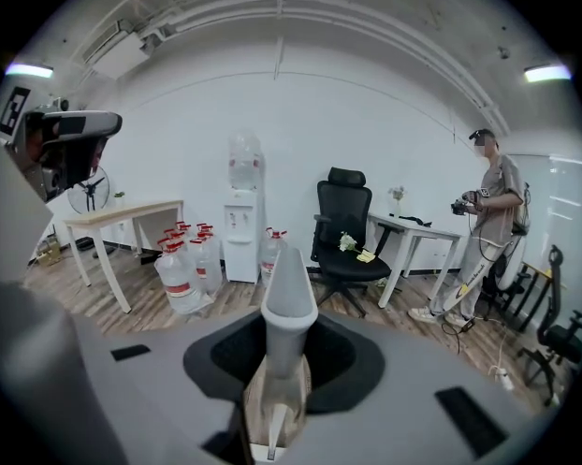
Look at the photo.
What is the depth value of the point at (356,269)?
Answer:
81.8 cm.
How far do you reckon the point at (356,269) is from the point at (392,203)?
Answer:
Just about 99.1 cm.
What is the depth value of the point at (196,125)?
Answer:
108.2 cm or so.
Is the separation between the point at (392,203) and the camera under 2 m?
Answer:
Yes
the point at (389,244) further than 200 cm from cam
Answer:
No
